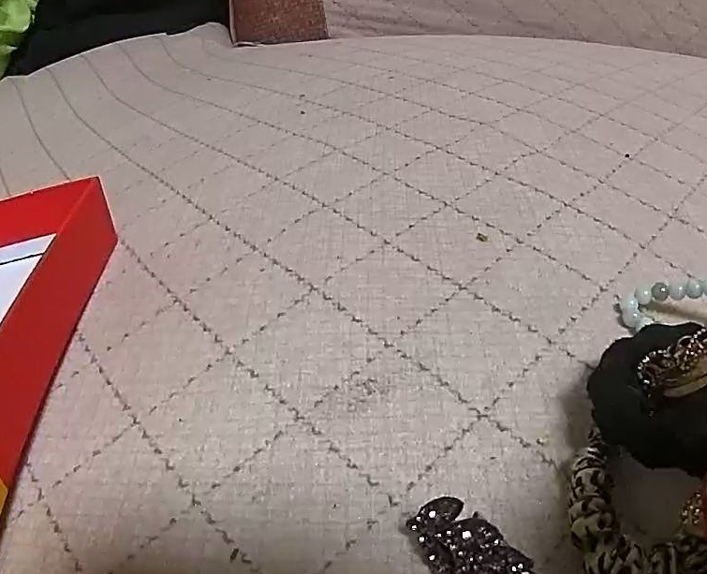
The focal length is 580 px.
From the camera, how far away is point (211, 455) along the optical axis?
0.135 meters

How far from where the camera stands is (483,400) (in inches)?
5.52

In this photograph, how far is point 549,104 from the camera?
0.301 meters

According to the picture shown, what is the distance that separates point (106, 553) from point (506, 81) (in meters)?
0.327

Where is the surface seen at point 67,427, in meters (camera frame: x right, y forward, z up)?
(-0.083, 0.148, -0.036)

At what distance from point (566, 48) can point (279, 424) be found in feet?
1.300

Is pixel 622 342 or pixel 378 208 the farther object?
pixel 378 208

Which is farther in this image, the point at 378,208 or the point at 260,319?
the point at 378,208

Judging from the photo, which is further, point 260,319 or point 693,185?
point 693,185

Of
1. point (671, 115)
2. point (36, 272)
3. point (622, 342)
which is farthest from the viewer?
point (671, 115)

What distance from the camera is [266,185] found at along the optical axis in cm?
24.5

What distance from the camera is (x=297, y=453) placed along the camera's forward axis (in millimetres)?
133

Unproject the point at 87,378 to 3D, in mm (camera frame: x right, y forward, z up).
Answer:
(-83, 164, -24)

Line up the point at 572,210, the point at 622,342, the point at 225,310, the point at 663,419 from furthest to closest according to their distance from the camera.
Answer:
the point at 572,210 → the point at 225,310 → the point at 622,342 → the point at 663,419

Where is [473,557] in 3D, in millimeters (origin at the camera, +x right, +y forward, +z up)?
(23, 102, -53)

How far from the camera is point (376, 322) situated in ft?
0.550

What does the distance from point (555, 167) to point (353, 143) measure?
93 mm

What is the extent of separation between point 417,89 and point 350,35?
0.748ft

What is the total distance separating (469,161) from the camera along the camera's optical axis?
0.809 feet

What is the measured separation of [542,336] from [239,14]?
0.511 meters

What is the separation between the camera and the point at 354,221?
213 millimetres

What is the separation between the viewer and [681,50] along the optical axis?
0.469 m

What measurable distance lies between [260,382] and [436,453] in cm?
5.2
